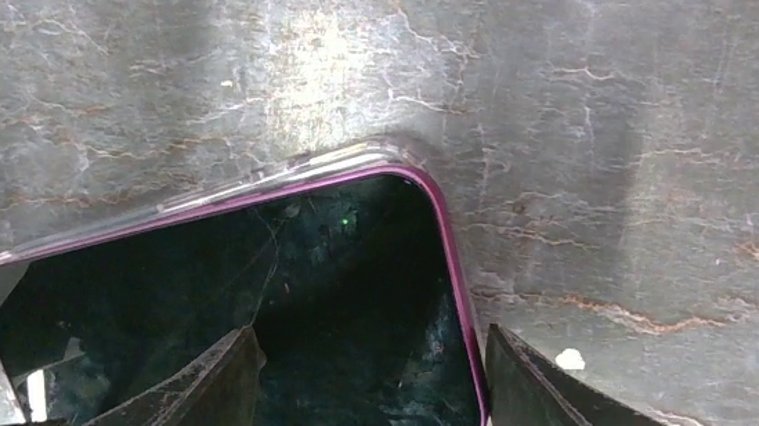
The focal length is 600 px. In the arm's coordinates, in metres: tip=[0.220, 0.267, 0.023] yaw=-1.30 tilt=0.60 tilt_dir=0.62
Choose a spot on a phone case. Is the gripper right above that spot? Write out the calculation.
Phone case: pixel (197, 208)
Spot straight below the gripper: (378, 327)
Offset right in the picture ≈ -0.052 m
Offset up in the picture ≈ 0.030 m
Picture right, in the arm's axes = (cos(yaw), sin(yaw)) = (cos(-1.30), sin(-1.30)) = (0.267, -0.964)
Picture up, in the arm's axes = (-sin(yaw), cos(yaw)) = (0.964, 0.267)
Move = offset right · picture right + offset up · picture up = -0.052 · (0.267, -0.964) + 0.030 · (0.964, 0.267) = (0.015, 0.058) m
Target = tip + move = (0.220, 0.267) + (0.015, 0.058) = (0.235, 0.325) m
Distance to move = √(0.015² + 0.058²) = 0.060 m
Lined up (within 0.02 m)? 0.060 ≥ 0.02, so no
